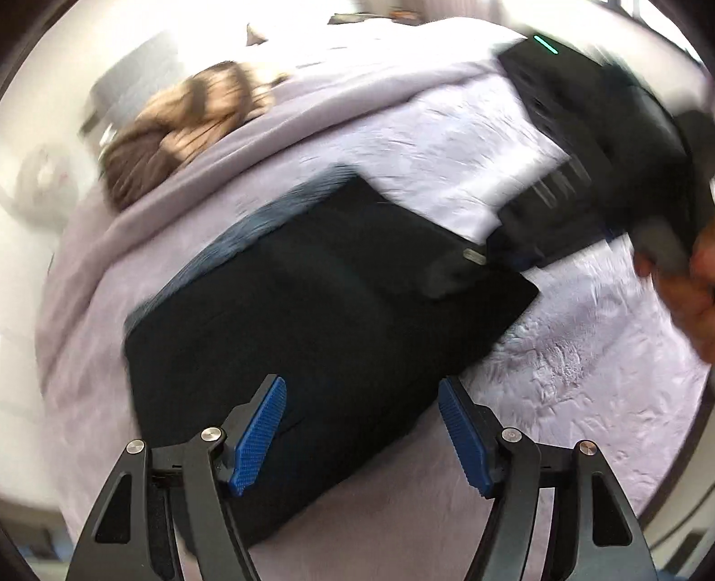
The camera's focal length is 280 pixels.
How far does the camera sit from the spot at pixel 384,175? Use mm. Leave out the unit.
282
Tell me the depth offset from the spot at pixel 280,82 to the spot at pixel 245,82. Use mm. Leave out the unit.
-127
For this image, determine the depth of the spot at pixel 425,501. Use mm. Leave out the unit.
117
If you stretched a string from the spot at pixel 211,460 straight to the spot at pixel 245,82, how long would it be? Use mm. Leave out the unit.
515
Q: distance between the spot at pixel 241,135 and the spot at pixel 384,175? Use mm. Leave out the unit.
230
